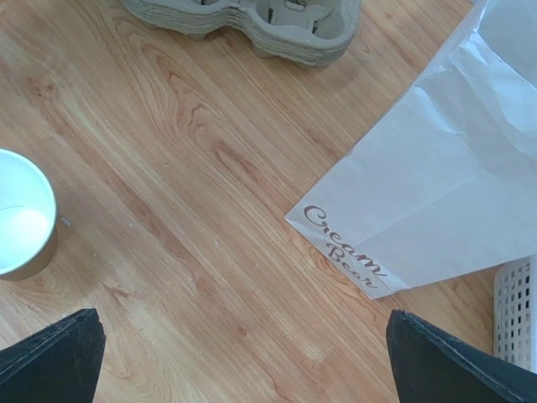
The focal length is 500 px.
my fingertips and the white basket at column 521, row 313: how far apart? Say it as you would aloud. Thirty-five centimetres
